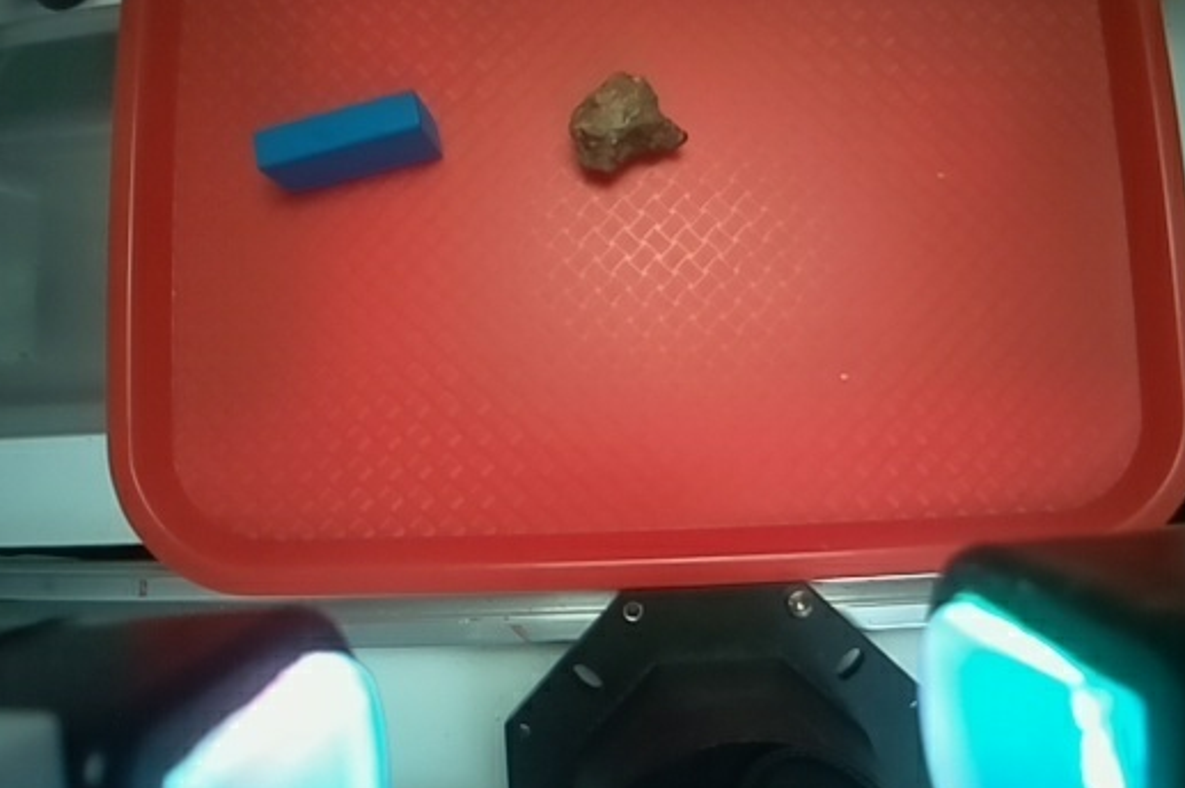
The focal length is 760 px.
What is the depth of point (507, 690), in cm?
27.1
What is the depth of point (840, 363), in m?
0.28
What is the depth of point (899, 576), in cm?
27.7
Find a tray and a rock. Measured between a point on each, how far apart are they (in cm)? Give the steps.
Tray: at (654, 427), depth ≈ 27.9 cm
Rock: at (626, 120), depth ≈ 26.8 cm
Offset in the image plane ≈ 11.0 cm
Depth offset = 27.9 - 26.8 = 1.1 cm
Total distance = sqrt(offset in the image plane^2 + depth offset^2) = sqrt(11.0^2 + 1.1^2) = 11.1 cm
